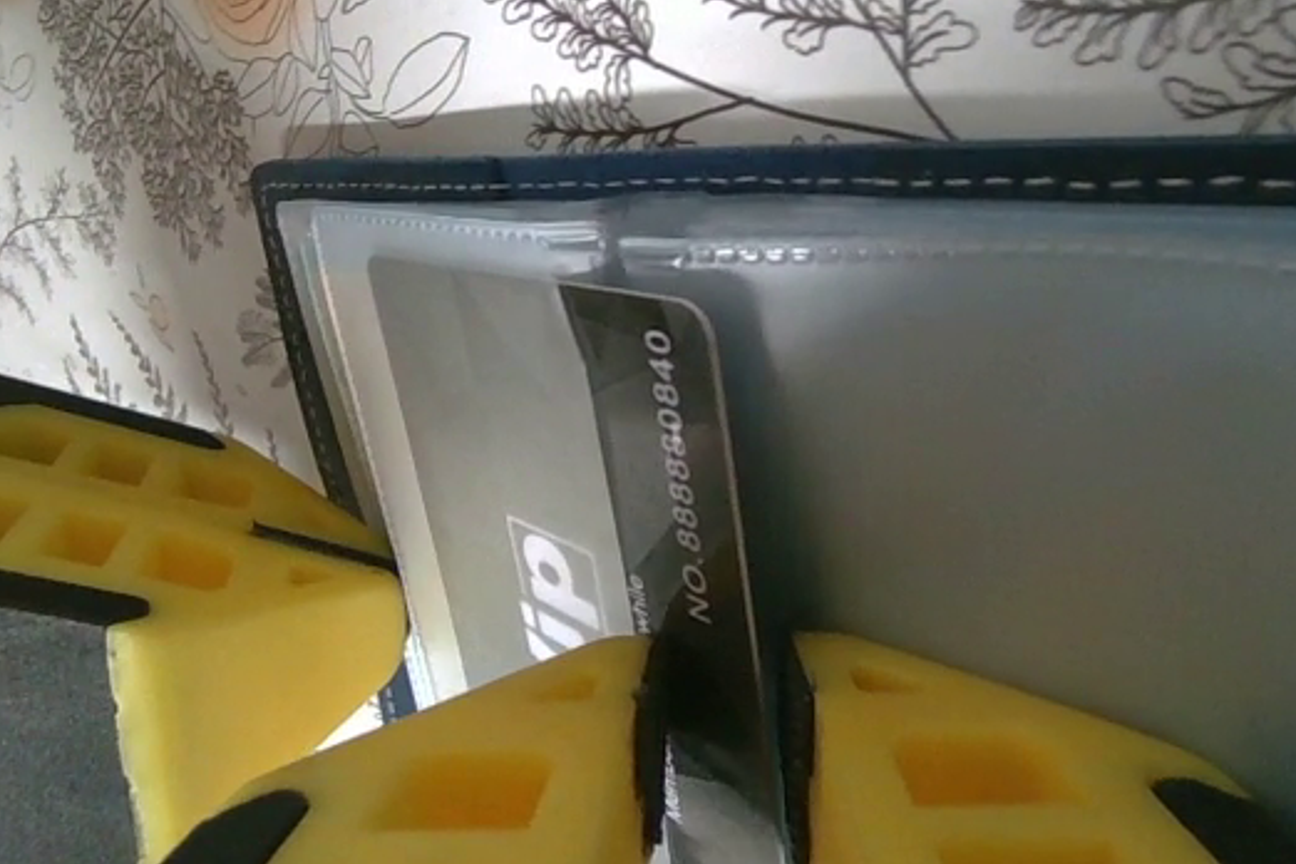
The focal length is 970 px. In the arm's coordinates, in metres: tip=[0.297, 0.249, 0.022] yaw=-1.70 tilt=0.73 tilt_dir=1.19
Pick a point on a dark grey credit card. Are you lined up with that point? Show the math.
Dark grey credit card: at (656, 435)
Going straight down, the gripper lands at: (724, 676)
Error right in the picture ≈ -0.003 m
Error up in the picture ≈ 0.026 m
Picture right, in the arm's axes = (cos(yaw), sin(yaw)) = (cos(-1.70), sin(-1.70)) = (-0.129, -0.992)
Picture up, in the arm's axes = (-sin(yaw), cos(yaw)) = (0.992, -0.129)
Move = error right × picture right + error up × picture up = -0.003 × (-0.129, -0.992) + 0.026 × (0.992, -0.129) = (0.026, 0.000) m
New position = tip + move = (0.297, 0.249) + (0.026, 0.000) = (0.323, 0.249) m
Length of the move = √(0.026² + 0.000²) = 0.026 m
Lined up (within 0.02 m)? 0.026 ≥ 0.02, so no
